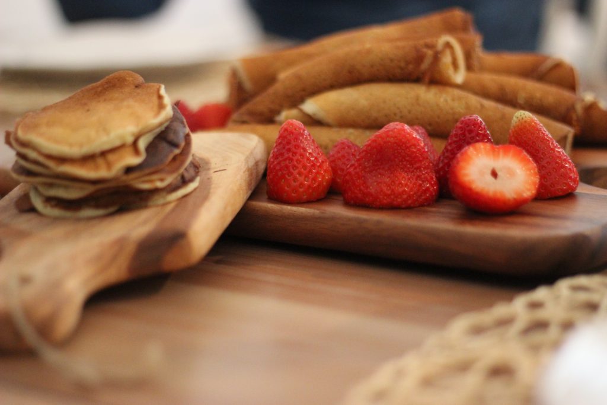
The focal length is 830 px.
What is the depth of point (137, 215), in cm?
32.1
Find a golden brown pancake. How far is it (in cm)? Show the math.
Location: (128, 179)
Opposite edges: (13, 176), (188, 162)
Size in pixels = √((188 − 13)² + (176 − 162)²) = 176 px
True size ≈ 6.8 cm
Distance = focal length × true size ÷ size in pixels = 830 × 6.8 ÷ 176 = 32.1 cm
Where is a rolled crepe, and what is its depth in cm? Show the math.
Location: (417, 109)
Opposite edges: (283, 111), (572, 128)
Size in pixels = √((572 − 283)² + (128 − 111)²) = 289 px
True size ≈ 14.4 cm
Distance = focal length × true size ÷ size in pixels = 830 × 14.4 ÷ 289 = 41.4 cm
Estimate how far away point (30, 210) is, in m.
0.337
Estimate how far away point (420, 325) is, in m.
0.297
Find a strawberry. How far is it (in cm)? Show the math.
Location: (391, 171)
Opposite edges: (342, 192), (429, 156)
Size in pixels = √((429 − 342)² + (192 − 156)²) = 94 px
True size ≈ 3.9 cm
Distance = focal length × true size ÷ size in pixels = 830 × 3.9 ÷ 94 = 34.4 cm
